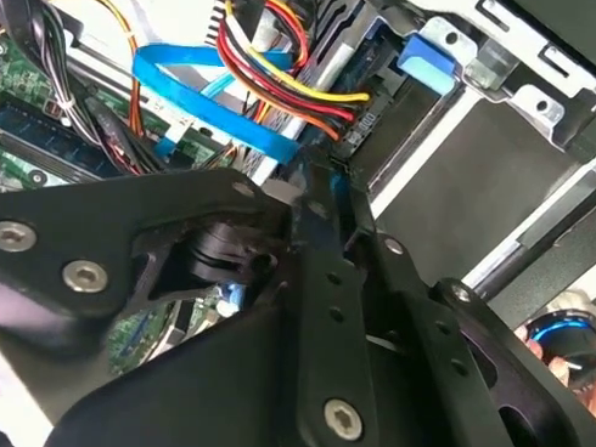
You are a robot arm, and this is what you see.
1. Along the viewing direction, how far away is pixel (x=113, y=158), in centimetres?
Pixel (x=113, y=158) sits about 25.4 cm away.
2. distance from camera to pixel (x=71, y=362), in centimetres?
I'd say 6.7 cm.
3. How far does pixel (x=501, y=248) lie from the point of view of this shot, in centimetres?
Its depth is about 16.1 cm.
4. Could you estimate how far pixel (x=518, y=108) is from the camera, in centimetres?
It's 14.9 cm away.
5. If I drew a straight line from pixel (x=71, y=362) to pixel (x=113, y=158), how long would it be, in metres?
That's roughly 0.206 m.
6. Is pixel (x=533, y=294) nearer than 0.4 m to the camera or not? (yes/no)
Yes.
